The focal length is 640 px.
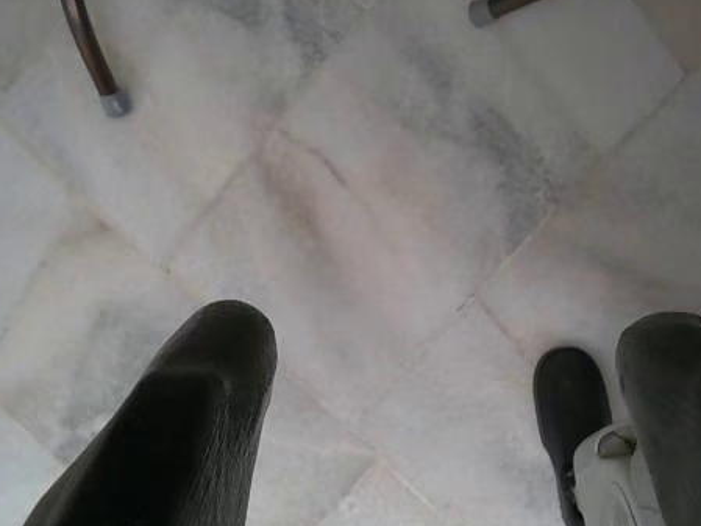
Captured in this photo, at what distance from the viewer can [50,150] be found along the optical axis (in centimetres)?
73.3

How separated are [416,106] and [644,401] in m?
0.587

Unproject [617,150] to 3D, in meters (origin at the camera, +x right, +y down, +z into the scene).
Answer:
(0.259, -0.109, 0.607)

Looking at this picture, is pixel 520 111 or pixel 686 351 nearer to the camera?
pixel 686 351

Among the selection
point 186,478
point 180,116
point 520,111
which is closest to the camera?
point 186,478

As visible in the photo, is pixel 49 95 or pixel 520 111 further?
pixel 49 95

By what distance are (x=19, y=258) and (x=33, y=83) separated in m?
0.192

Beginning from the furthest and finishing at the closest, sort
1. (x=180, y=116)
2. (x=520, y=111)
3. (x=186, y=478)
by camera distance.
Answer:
(x=180, y=116), (x=520, y=111), (x=186, y=478)

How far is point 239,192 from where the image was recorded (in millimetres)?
686

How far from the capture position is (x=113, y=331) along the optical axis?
710 millimetres

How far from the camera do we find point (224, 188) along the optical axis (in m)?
0.690

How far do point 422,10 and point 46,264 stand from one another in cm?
48.6

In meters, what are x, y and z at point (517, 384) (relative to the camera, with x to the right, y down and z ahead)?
(0.165, 0.120, 0.614)

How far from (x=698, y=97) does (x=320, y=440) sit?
50.4 centimetres

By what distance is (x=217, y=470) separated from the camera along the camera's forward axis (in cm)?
7.1

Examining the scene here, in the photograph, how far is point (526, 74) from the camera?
629 millimetres

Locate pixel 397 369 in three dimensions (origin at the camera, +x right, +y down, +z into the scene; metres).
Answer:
(0.047, 0.108, 0.641)

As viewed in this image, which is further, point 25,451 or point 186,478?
point 25,451

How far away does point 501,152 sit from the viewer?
630 mm

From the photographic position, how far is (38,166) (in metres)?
0.736

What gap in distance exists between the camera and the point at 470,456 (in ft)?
2.035

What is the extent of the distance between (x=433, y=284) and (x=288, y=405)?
0.196m

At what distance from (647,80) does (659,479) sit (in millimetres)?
608
